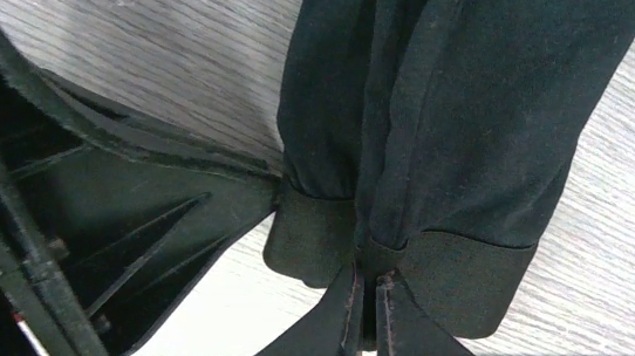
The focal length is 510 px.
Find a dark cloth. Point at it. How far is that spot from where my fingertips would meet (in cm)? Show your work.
Where the fingertips would meet: pixel (367, 277), depth ≈ 14.9 cm
Dark cloth: pixel (469, 25), depth ≈ 14.0 cm
Forward = object depth - fingertip depth = 14.0 - 14.9 = -0.9 cm
Right of the fingertips ≈ 2.8 cm
Down from the fingertips ≈ -7.1 cm
Total distance = √(forward² + right² + down²) = √((-0.9)² + 2.8² + (-7.1)²) = 7.7 cm
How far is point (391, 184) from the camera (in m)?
0.131
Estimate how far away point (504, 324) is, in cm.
21.7
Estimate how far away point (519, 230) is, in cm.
15.9
